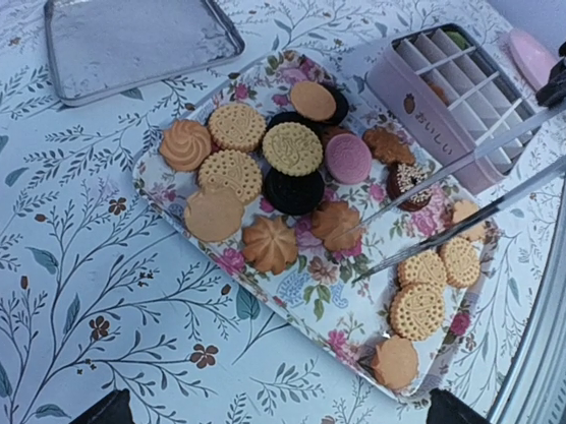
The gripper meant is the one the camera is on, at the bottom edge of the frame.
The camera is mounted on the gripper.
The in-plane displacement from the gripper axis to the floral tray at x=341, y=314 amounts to 5 cm to the right and 7 cm down.
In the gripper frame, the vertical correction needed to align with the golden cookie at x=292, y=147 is 4 cm up.
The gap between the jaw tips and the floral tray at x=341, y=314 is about 17 cm.
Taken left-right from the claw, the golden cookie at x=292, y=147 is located 1 cm to the right.
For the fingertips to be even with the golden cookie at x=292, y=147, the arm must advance 20 cm.
